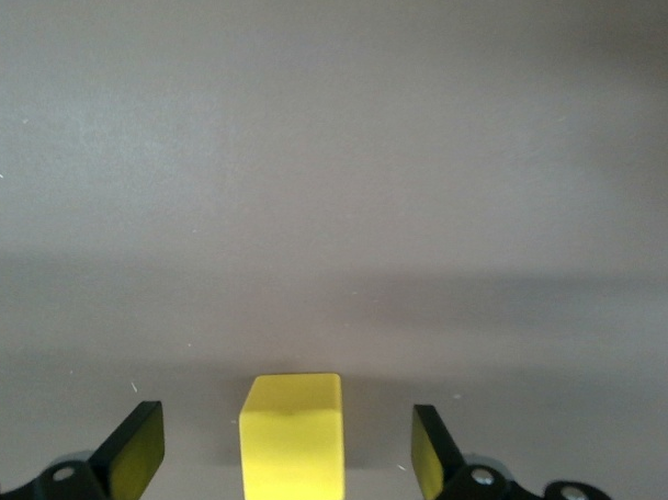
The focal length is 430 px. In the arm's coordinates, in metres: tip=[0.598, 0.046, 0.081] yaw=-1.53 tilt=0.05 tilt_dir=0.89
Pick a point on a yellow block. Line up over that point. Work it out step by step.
Yellow block: pixel (291, 420)
Spot straight below the gripper: (305, 350)
Gap right in the picture ≈ -0.004 m
Gap up in the picture ≈ -0.020 m
Picture right, in the arm's axes = (cos(yaw), sin(yaw)) = (cos(-1.53), sin(-1.53)) = (0.041, -0.999)
Picture up, in the arm's axes = (-sin(yaw), cos(yaw)) = (0.999, 0.041)
Move = gap right × picture right + gap up × picture up = -0.004 × (0.041, -0.999) + (-0.020) × (0.999, 0.041) = (-0.020, 0.003) m
New position = tip + move = (0.598, 0.046) + (-0.020, 0.003) = (0.578, 0.049) m
Distance to move = √((-0.020)² + 0.003²) = 0.02022 m
Lined up to begin with (within 0.02 m)? 0.02022 ≥ 0.02, so no
